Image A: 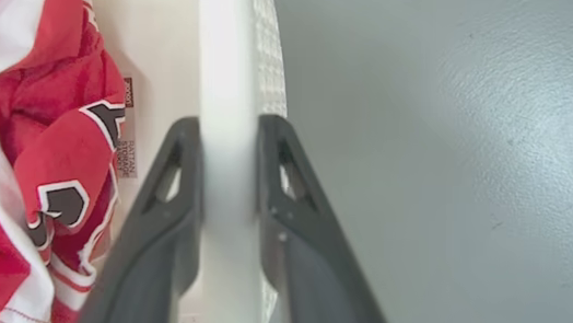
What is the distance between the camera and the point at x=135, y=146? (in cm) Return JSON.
{"estimate_cm": 23.0}
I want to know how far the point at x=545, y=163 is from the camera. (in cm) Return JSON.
{"estimate_cm": 22.6}
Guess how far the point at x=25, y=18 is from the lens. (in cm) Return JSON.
{"estimate_cm": 19.1}
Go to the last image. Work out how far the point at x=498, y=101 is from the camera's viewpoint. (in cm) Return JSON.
{"estimate_cm": 22.6}
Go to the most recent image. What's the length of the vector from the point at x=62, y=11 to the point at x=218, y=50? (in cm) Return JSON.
{"estimate_cm": 13.1}
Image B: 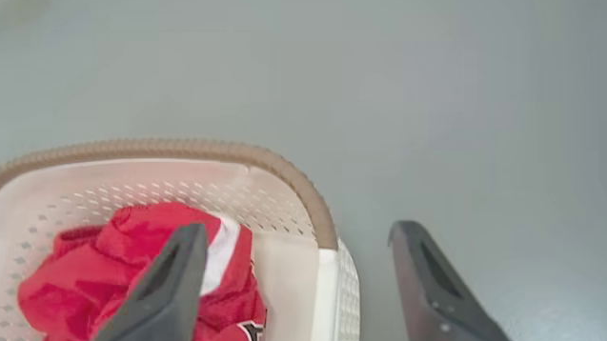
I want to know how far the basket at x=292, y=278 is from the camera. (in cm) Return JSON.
{"estimate_cm": 35.1}
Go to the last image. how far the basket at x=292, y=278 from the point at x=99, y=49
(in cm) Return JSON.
{"estimate_cm": 39.1}
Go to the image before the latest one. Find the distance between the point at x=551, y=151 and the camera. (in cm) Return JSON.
{"estimate_cm": 22.5}
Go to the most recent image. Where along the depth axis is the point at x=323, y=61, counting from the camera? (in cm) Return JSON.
{"estimate_cm": 43.9}
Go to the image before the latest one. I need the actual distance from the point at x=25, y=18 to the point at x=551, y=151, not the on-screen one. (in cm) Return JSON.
{"estimate_cm": 21.1}
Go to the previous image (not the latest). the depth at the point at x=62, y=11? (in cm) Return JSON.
{"estimate_cm": 19.7}
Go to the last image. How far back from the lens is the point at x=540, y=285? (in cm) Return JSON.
{"estimate_cm": 31.5}
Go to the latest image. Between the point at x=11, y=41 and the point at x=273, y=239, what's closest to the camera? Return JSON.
{"estimate": "point at x=273, y=239"}
